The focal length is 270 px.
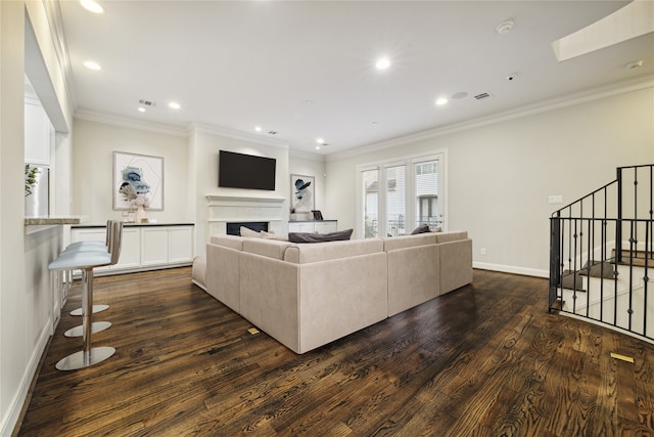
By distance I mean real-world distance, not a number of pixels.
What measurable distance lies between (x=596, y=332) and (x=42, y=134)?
21.6ft

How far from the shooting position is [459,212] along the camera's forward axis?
5301 millimetres

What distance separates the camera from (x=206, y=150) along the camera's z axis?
545 cm

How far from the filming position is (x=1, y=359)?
3.95ft

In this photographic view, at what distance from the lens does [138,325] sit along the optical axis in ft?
8.25

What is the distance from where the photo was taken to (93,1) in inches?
89.7

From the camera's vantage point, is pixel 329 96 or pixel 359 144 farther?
pixel 359 144

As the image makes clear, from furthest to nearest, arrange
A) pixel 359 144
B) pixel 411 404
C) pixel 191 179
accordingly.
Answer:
pixel 359 144
pixel 191 179
pixel 411 404

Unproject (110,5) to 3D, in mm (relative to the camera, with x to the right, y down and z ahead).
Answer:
(-1867, -1836, 2334)

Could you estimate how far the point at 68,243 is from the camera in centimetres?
410

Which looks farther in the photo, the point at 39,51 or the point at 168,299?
the point at 168,299

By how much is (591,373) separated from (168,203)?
20.7 feet

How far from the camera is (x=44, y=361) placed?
191cm

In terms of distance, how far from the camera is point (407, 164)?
617 cm

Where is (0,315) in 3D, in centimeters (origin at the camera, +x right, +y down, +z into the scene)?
(-145, 43, 120)

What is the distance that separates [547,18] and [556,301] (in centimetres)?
289

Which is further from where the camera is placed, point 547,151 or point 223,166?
point 223,166

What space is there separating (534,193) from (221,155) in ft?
18.8

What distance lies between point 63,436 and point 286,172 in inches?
230

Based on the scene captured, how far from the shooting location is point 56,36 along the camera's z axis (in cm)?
252

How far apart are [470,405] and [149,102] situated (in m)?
5.40

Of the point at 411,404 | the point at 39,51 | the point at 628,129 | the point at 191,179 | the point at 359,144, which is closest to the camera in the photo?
the point at 411,404

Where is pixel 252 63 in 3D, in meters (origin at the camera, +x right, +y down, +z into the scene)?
(-0.88, -1.84, 3.22)
